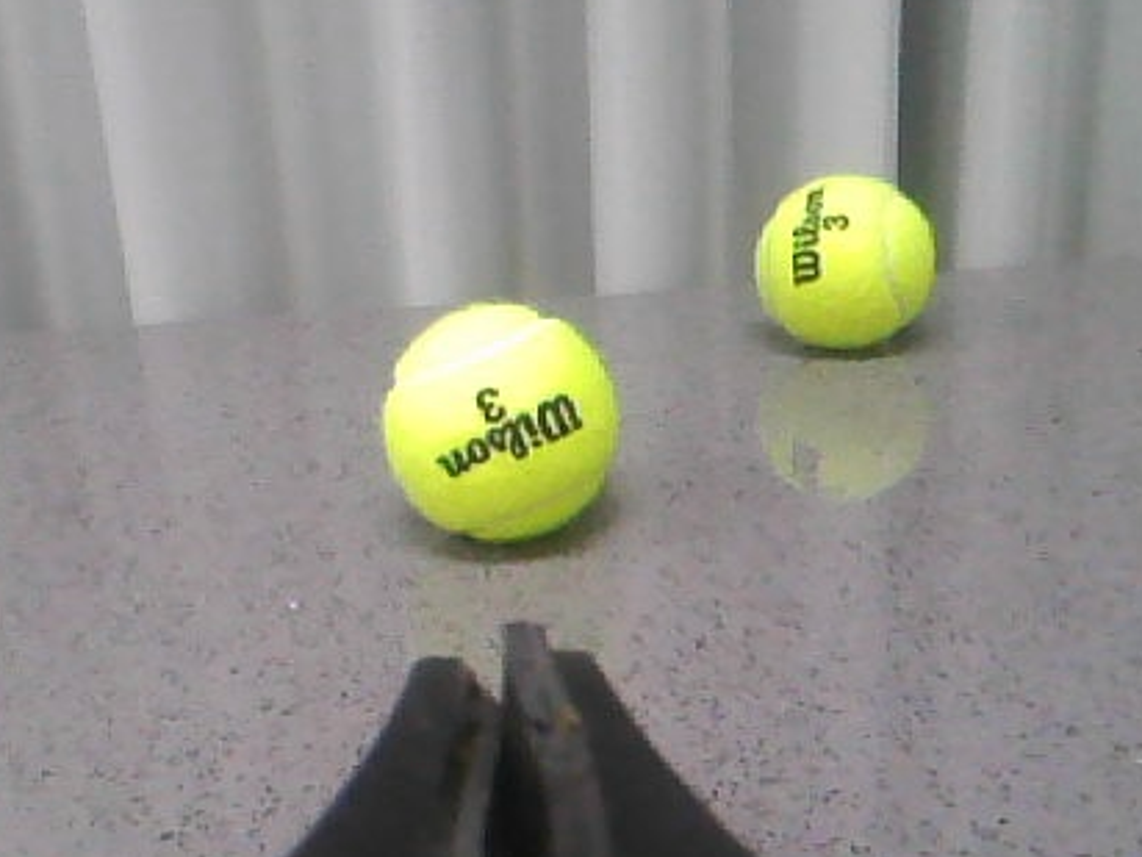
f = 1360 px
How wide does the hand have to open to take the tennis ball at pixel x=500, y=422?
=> 6.7 centimeters.
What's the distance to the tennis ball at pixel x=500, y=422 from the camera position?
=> 36.3 centimeters.
